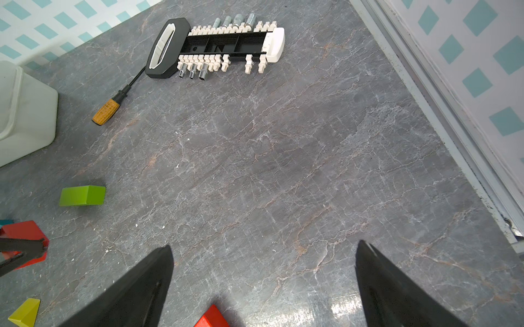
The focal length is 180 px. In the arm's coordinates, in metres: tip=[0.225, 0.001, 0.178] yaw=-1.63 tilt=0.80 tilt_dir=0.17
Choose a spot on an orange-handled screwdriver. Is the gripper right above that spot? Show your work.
Orange-handled screwdriver: at (113, 105)
Where the gripper would land: (285, 237)
Gap right in the picture: about -0.340 m
Gap up in the picture: about 0.224 m
Picture right, in the arm's axes = (cos(yaw), sin(yaw)) = (cos(-1.63), sin(-1.63)) = (-0.059, -0.998)
Picture up, in the arm's axes = (-sin(yaw), cos(yaw)) = (0.998, -0.059)
Move = gap right * picture right + gap up * picture up = -0.340 * (-0.059, -0.998) + 0.224 * (0.998, -0.059) = (0.244, 0.326) m
Target = tip + move = (0.225, 0.001) + (0.244, 0.326) = (0.469, 0.327) m
Length of the move = sqrt(0.244^2 + 0.326^2) = 0.407 m
Lined up (within 0.02 m)? 0.407 >= 0.02, so no
